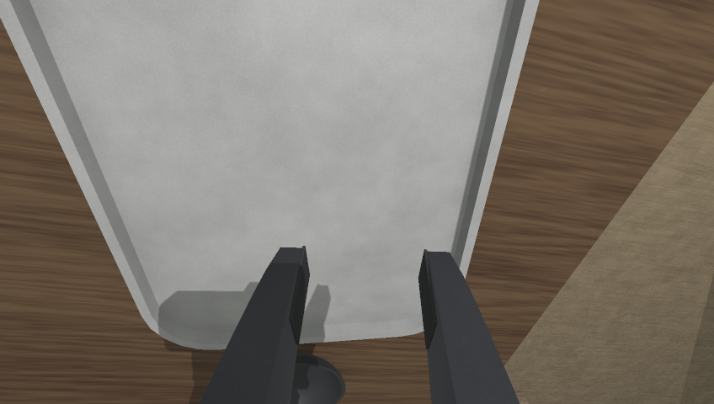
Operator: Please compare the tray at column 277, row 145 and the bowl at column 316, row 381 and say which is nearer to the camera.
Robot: tray
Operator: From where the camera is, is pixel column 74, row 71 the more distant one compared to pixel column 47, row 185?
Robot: no
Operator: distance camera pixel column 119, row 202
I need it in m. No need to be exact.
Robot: 0.20
